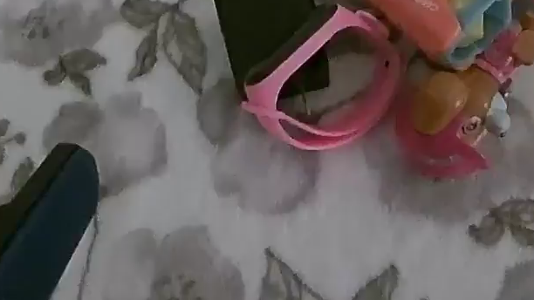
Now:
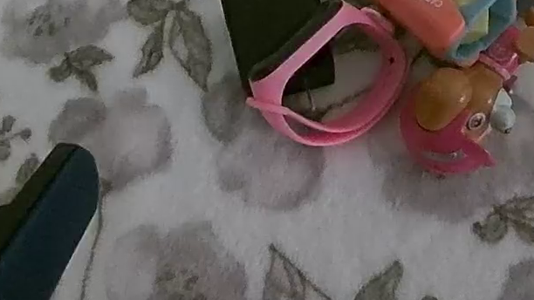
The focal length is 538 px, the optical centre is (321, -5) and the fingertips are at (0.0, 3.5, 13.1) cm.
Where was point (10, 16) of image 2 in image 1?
[4, 19]
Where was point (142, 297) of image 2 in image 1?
out of view
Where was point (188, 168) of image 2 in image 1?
[184, 172]
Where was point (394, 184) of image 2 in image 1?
[390, 188]
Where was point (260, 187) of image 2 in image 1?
[256, 191]
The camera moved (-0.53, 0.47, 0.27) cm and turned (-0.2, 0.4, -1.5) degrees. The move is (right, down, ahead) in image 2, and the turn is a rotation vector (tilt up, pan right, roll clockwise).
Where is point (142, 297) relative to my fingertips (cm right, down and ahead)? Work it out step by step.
Match in image 1: out of view, so can't triangulate
Estimated depth ≈ 17.9 cm
Right of the camera ≈ -7.0 cm
Down from the camera ≈ 11.9 cm
From the fingertips = (right, down, depth) - fingertips = (-7.0, 11.9, 17.9) - (0.0, 3.5, 13.1) = (-7.0, 8.4, 4.8) cm
Between the fingers? no
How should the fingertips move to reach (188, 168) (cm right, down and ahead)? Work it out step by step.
Match in image 1: (184, 172)
Lens distortion: too large to triangulate
Estimated depth ≈ 21.1 cm
Right of the camera ≈ -5.5 cm
Down from the camera ≈ 7.2 cm
From the fingertips = (right, down, depth) - fingertips = (-5.5, 7.2, 21.1) - (0.0, 3.5, 13.1) = (-5.5, 3.7, 8.0) cm
Between the fingers? no
